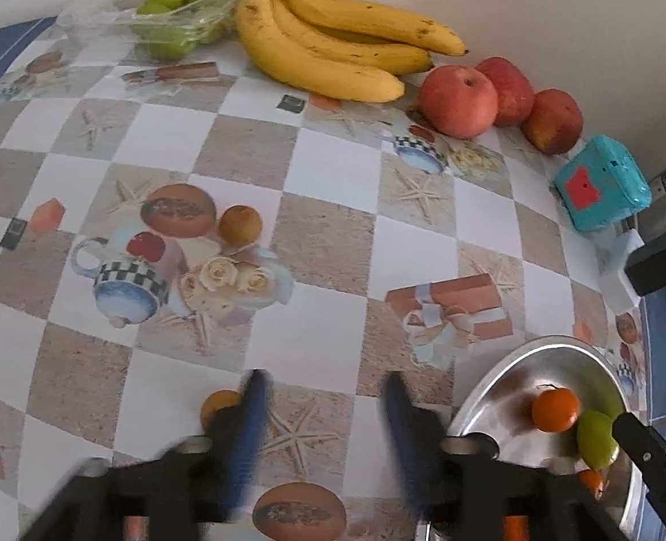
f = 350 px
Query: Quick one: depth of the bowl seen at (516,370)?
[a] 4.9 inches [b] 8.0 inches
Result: [b] 8.0 inches
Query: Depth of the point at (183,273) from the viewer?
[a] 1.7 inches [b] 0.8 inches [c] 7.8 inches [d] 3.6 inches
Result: [c] 7.8 inches
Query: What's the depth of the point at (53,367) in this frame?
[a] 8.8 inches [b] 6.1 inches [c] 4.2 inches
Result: [b] 6.1 inches
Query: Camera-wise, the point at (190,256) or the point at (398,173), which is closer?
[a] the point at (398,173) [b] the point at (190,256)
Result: [b] the point at (190,256)
